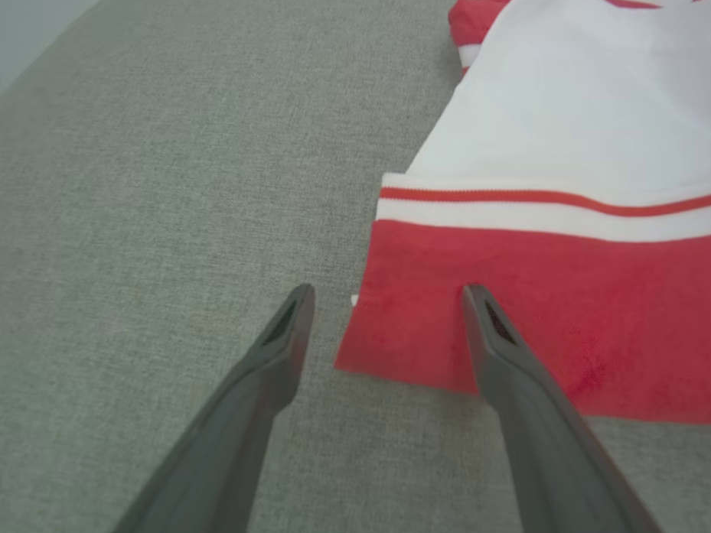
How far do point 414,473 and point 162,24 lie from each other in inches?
11.47

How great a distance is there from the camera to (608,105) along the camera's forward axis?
0.437ft

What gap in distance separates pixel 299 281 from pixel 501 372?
78mm

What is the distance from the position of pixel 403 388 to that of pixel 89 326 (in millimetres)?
113

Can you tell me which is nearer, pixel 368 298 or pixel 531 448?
pixel 531 448

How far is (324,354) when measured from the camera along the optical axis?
12.4cm

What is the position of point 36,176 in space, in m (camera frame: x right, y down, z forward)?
(-0.152, -0.043, 0.183)

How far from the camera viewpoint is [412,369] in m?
0.115

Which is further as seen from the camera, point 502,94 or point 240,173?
point 240,173

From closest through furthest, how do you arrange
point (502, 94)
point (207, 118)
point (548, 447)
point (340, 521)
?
point (548, 447), point (340, 521), point (502, 94), point (207, 118)

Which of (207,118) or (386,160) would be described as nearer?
(386,160)

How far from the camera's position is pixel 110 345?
135 mm

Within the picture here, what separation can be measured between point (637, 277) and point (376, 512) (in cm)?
10.5

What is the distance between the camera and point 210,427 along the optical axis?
67mm

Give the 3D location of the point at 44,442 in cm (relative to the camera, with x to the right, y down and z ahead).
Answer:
(-10.1, 5.7, 12.5)

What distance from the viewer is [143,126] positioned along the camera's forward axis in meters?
0.186

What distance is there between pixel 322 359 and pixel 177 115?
0.475 feet

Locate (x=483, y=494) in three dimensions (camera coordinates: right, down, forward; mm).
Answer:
(36, 64, 102)

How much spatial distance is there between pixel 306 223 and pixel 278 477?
8.5cm

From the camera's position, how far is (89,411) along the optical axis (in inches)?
4.98

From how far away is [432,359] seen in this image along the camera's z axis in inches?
4.49

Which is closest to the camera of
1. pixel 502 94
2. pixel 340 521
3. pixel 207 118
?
pixel 340 521

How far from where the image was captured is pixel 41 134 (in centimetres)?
20.0
